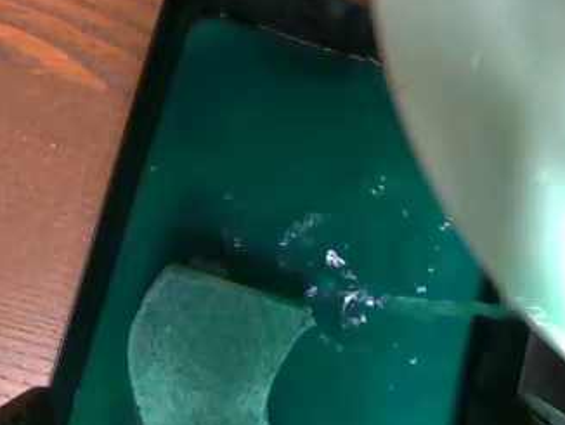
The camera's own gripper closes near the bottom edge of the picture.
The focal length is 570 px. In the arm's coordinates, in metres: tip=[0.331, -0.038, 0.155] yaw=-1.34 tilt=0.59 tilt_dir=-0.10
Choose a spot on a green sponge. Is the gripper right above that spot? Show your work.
Green sponge: pixel (215, 394)
Going straight down, the gripper lands at: (205, 335)
Error right in the image: about 0.006 m
Error up in the image: about -0.024 m
Image right, in the arm's axes = (cos(yaw), sin(yaw)) = (cos(-1.34), sin(-1.34)) = (0.229, -0.973)
Image up, in the arm's axes = (-sin(yaw), cos(yaw)) = (0.973, 0.229)
Move = error right * image right + error up * image up = 0.006 * (0.229, -0.973) + (-0.024) * (0.973, 0.229) = (-0.022, -0.011) m
Target = tip + move = (0.331, -0.038) + (-0.022, -0.011) = (0.309, -0.049) m
Distance to move = sqrt((-0.022)^2 + (-0.011)^2) = 0.025 m
Lined up (within 0.02 m)? 0.025 >= 0.02, so no
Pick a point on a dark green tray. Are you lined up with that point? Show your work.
Dark green tray: pixel (118, 238)
Going straight down, the gripper lands at: (205, 335)
Error right in the image: about -0.037 m
Error up in the image: about 0.040 m
Image right, in the arm's axes = (cos(yaw), sin(yaw)) = (cos(-1.34), sin(-1.34)) = (0.229, -0.973)
Image up, in the arm's axes = (-sin(yaw), cos(yaw)) = (0.973, 0.229)
Move = error right * image right + error up * image up = -0.037 * (0.229, -0.973) + 0.040 * (0.973, 0.229) = (0.030, 0.045) m
Target = tip + move = (0.331, -0.038) + (0.030, 0.045) = (0.361, 0.007) m
Distance to move = sqrt(0.030^2 + 0.045^2) = 0.054 m
Lined up (within 0.02 m)? 0.054 >= 0.02, so no
